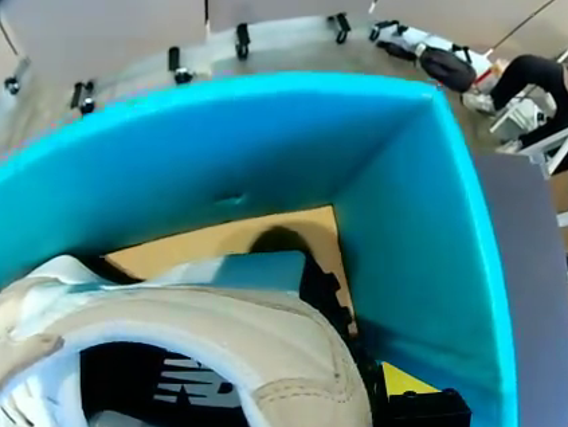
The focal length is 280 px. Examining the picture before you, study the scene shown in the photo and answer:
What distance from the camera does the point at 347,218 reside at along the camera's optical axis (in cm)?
17.9

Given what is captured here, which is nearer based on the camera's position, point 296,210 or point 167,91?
point 167,91

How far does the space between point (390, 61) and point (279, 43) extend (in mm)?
581

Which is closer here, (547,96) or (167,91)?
(167,91)

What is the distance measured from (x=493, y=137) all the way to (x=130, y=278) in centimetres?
175.9

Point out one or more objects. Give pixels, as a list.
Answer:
- white shoe [249,335]

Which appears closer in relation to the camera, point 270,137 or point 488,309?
point 488,309

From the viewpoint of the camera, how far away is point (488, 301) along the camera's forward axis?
0.218ft

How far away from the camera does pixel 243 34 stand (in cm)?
110.1

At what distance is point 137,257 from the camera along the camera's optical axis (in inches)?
7.39

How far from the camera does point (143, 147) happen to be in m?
0.087

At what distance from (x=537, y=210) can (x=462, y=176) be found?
30.4 cm

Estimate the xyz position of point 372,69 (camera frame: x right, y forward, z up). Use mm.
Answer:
(392, 1259, 750)

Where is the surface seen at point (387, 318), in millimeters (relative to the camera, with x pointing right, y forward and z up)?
(55, 139, -57)

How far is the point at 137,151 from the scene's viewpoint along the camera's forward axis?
0.289 ft

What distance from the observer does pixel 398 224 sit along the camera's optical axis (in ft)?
0.381

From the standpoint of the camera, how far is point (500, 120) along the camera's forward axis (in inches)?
48.85

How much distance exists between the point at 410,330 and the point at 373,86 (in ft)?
0.354
